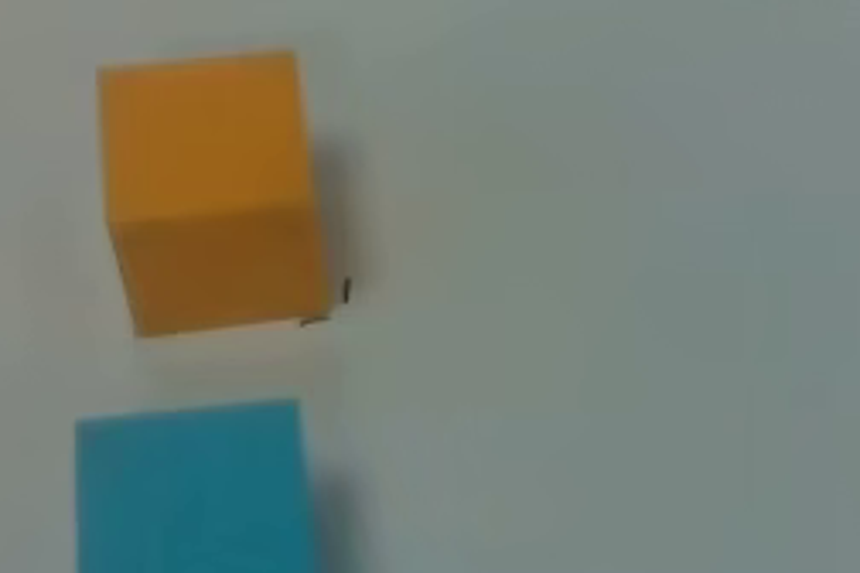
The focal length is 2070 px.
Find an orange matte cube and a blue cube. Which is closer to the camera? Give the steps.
Orange matte cube: at (213, 213), depth: about 40.1 cm
Blue cube: at (199, 520), depth: about 36.3 cm
Depths: 36.3 < 40.1
Answer: blue cube
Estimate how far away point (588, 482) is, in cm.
41.3
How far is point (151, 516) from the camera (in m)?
0.363
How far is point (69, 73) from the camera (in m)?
0.475
